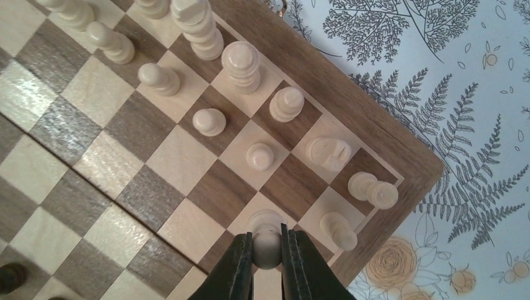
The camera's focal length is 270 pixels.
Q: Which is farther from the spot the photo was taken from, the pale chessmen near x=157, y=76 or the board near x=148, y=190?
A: board
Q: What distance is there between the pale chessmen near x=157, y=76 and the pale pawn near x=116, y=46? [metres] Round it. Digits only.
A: 0.03
